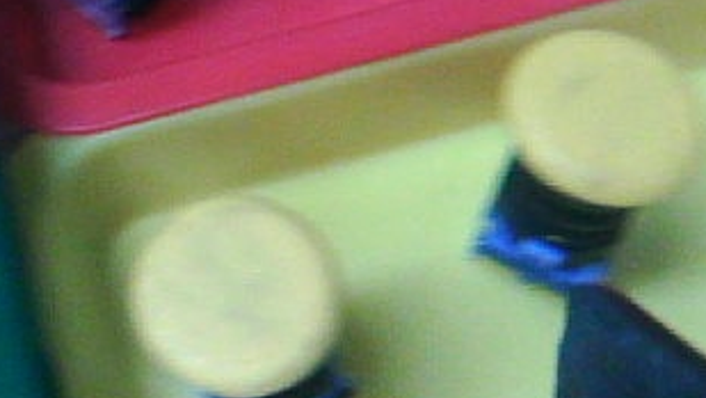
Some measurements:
- Is the 65 mm opening of the gripper wide enough for the yellow button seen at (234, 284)? Return a boolean.
- true
- camera fixed. does the yellow button move left or right to get centred horizontally?
- right
